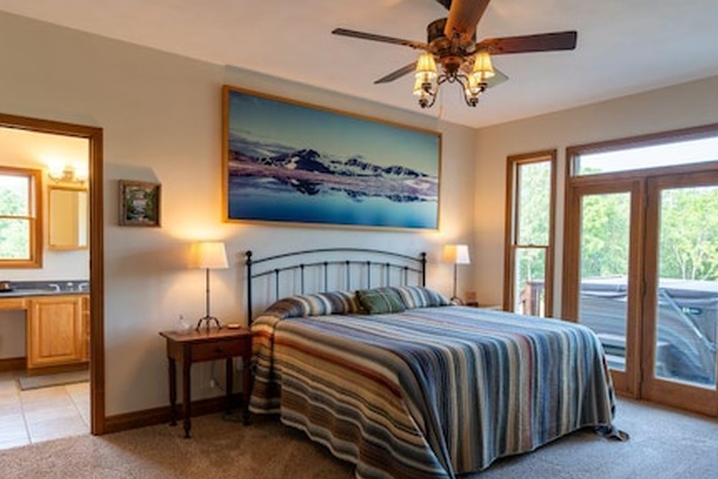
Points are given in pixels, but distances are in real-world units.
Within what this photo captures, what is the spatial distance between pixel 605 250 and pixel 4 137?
6255 mm

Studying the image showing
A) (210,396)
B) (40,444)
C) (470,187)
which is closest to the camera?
(40,444)

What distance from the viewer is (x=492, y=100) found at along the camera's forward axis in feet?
16.0

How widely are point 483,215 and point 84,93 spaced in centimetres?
403

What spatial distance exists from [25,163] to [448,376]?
549 centimetres

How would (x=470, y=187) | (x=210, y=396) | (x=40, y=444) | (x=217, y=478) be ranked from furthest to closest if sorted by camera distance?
(x=470, y=187) > (x=210, y=396) > (x=40, y=444) > (x=217, y=478)

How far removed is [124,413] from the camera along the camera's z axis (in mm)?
3899

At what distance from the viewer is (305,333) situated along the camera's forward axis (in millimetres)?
3628

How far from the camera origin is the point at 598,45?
3482 mm

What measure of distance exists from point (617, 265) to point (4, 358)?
6366 millimetres

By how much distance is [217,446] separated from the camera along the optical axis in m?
3.52

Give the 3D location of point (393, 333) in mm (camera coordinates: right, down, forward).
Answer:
(244, 637, 3415)

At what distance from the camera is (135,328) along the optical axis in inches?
156

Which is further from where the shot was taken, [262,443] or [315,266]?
[315,266]

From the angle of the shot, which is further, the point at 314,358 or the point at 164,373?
the point at 164,373

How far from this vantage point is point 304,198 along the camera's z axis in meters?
4.74

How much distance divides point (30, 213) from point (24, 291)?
995mm

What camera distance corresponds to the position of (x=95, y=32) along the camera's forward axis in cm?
381

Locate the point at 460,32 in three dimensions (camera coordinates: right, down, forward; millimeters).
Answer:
(538, -1075, 2693)

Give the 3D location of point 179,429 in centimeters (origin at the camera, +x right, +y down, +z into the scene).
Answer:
(-131, 141, 387)

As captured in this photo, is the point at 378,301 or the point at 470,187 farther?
the point at 470,187

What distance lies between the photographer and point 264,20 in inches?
135

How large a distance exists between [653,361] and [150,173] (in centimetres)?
446
